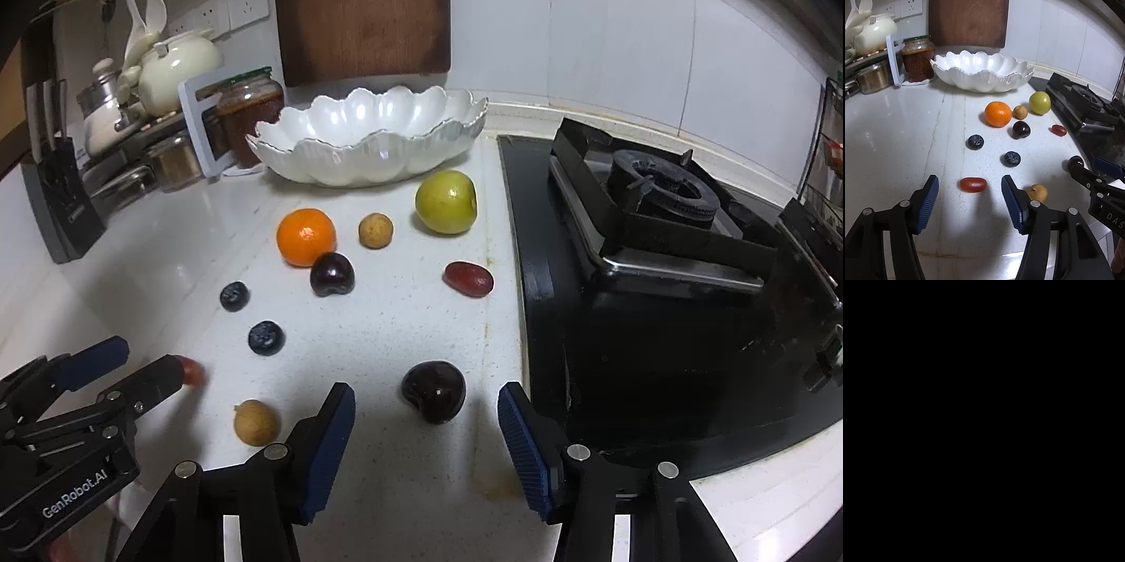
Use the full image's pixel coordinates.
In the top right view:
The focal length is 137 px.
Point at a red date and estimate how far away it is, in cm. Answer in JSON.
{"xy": [973, 184], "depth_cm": 14.0}
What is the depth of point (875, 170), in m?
0.16
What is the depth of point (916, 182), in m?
0.15
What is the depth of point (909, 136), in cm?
20.8
